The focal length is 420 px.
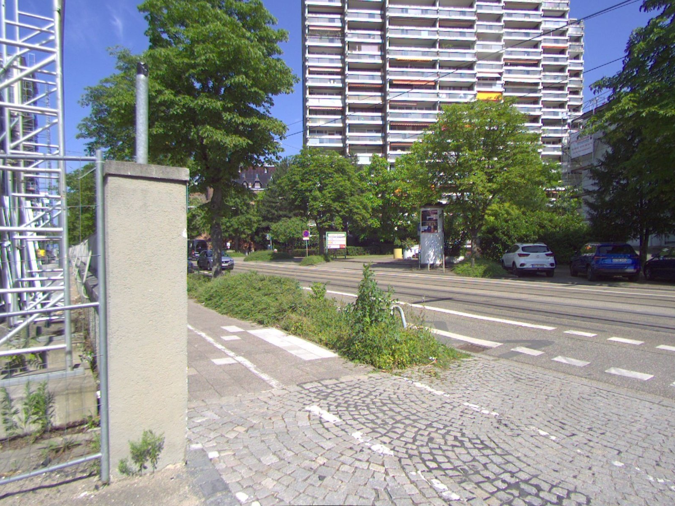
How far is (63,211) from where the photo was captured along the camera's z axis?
3595mm

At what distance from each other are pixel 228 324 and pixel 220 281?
3696 mm

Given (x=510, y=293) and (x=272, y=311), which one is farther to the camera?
(x=510, y=293)

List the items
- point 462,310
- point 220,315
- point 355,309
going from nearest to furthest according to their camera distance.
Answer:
point 355,309 < point 220,315 < point 462,310

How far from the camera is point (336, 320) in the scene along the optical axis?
7.66 metres

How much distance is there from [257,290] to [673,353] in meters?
7.75

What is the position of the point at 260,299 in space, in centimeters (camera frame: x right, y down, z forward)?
(-174, 102, 935)

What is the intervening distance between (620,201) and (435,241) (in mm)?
10187

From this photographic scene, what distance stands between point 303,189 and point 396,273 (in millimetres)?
19055

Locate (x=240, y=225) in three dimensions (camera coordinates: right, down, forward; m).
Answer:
(-14.64, -3.92, 62.24)

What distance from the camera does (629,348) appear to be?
21.0ft

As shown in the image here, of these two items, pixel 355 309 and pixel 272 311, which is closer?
pixel 355 309

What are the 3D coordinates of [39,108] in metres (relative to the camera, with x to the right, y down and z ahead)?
(-2.53, -1.18, 3.48)

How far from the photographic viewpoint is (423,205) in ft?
90.3

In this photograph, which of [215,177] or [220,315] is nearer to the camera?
[220,315]

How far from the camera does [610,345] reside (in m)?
6.62

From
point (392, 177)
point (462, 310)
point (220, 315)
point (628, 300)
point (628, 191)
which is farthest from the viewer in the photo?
point (392, 177)

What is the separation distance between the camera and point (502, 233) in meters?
28.5

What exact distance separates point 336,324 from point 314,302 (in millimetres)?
1120

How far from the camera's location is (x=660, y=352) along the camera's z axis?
6.10m

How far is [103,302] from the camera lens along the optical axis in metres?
2.51

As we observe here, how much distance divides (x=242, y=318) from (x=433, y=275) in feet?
41.6

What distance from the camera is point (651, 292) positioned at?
12784 mm
